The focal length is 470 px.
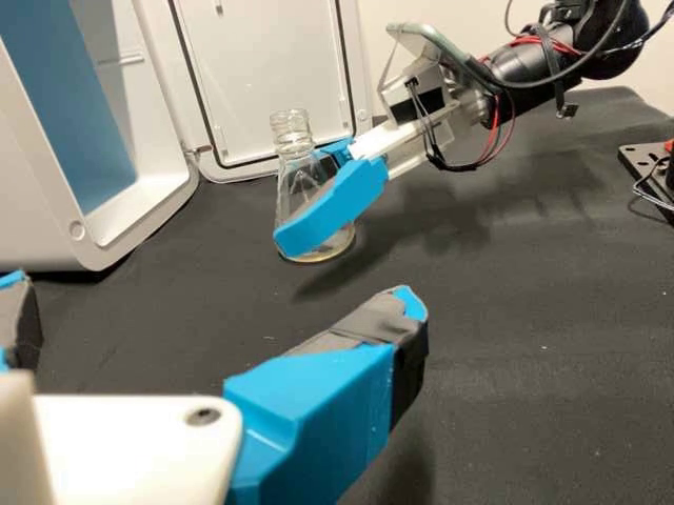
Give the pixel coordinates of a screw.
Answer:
[201,417]

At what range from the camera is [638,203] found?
445mm

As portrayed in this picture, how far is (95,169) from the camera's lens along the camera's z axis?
2.129 ft

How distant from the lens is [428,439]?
0.258m

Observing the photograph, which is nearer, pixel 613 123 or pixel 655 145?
pixel 655 145

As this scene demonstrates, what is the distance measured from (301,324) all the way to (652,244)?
0.289 metres

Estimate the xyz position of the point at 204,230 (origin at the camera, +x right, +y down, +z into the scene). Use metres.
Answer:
(-0.154, -0.028, 0.557)

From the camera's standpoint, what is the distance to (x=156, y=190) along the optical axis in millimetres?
623

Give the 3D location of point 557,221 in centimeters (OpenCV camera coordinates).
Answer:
(20.6, -3.0, 44.0)

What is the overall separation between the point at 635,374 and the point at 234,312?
28.6 cm

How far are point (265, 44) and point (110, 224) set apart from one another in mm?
304

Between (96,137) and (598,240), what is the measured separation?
606 mm

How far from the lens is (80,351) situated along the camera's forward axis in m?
0.386

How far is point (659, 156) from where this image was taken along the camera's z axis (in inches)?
19.91

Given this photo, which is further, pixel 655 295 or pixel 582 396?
pixel 655 295

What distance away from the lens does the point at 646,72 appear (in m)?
0.774

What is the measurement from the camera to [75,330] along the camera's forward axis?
415 millimetres

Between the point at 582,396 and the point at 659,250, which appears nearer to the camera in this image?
the point at 582,396
